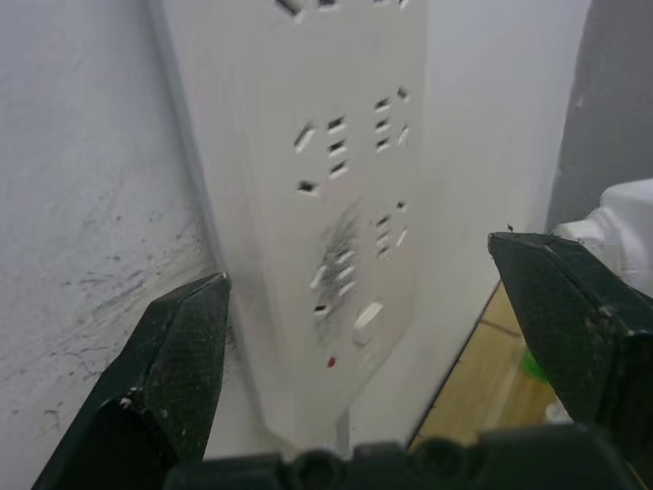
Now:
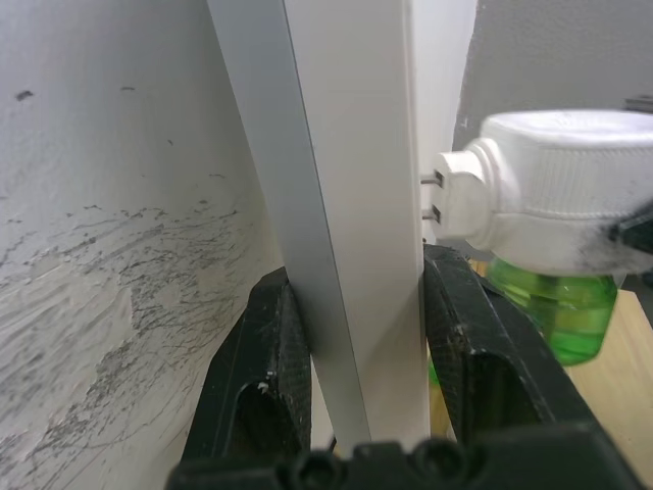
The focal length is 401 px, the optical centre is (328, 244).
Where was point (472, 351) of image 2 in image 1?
[631, 332]
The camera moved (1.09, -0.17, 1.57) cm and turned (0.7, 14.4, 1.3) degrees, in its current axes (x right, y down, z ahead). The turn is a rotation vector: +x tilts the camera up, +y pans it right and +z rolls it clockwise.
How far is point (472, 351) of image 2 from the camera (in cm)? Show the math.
Same point in image 1: (631, 332)
Lens distortion: small
With the camera's turn undone = (631, 332) rotated by (-0.7, -14.4, -1.3) degrees = (498, 320)
Disparity in y = 320 - 351 = -31 px
Pixels from centre = 320 - 244 = 76 px
Depth = (focal length * move down - pixels from centre * move ahead) / disparity = (401 * (-0.17) - 76 * 1.57) / (-31) = (-68.17 - 119.32) / (-31) = -187.49 / (-31) = 6.0 cm
